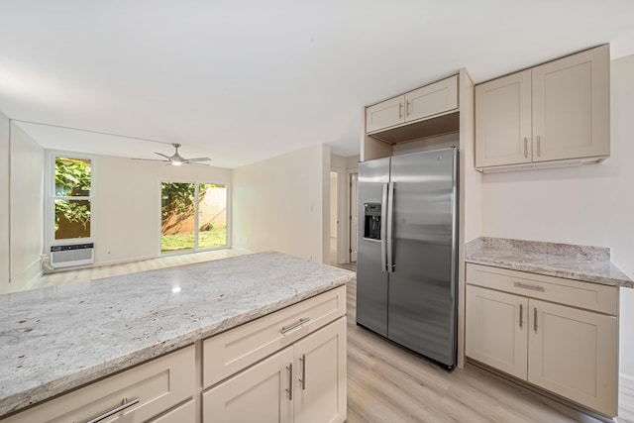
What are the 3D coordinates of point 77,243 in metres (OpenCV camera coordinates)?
(-5.22, 0.69, 5.14)

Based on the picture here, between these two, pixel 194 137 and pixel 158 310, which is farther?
pixel 194 137

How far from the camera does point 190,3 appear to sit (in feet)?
4.48

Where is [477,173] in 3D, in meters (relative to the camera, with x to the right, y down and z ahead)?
(1.54, -0.36, 2.25)

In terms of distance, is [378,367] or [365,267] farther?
[365,267]

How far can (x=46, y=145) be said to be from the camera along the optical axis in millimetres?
4602

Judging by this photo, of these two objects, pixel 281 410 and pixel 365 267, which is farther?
pixel 365 267

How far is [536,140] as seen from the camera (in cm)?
188

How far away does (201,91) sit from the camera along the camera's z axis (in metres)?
2.45

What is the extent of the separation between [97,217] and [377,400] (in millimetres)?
6641

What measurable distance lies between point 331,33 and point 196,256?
637 centimetres

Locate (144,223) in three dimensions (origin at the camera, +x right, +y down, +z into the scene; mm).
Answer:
(-4357, 300, 5938)

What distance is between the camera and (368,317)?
97.3 inches

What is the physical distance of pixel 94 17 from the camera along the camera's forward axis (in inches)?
57.9

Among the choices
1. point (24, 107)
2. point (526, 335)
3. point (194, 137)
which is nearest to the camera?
point (526, 335)

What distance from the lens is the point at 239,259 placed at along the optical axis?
1.73 m

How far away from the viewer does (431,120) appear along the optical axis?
7.29 ft

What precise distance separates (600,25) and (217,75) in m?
2.78

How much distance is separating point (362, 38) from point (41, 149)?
21.5 ft

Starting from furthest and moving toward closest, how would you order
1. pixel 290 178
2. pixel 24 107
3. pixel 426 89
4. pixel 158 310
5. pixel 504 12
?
pixel 290 178 > pixel 24 107 > pixel 426 89 > pixel 504 12 > pixel 158 310

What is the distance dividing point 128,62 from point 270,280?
218 cm

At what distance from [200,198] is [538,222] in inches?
285

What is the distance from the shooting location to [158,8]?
141 centimetres
